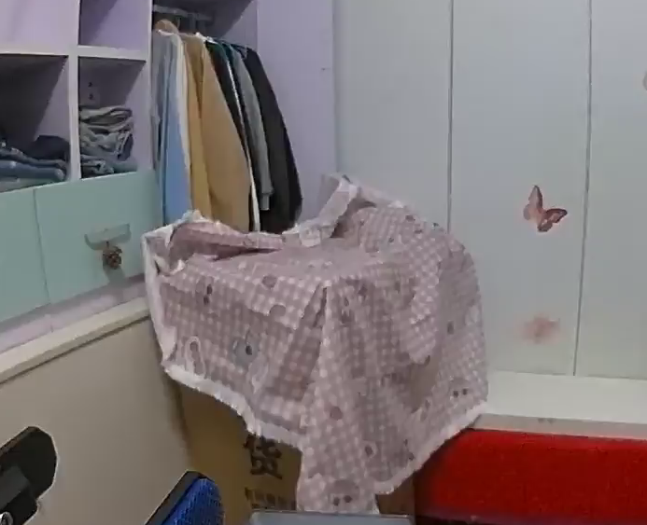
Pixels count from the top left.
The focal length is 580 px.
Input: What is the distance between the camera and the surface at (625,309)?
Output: Maybe 1.50 m.
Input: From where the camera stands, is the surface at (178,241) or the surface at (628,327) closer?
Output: Pretty sure it's the surface at (178,241).
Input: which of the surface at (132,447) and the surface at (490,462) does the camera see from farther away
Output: The surface at (490,462), I'd say.
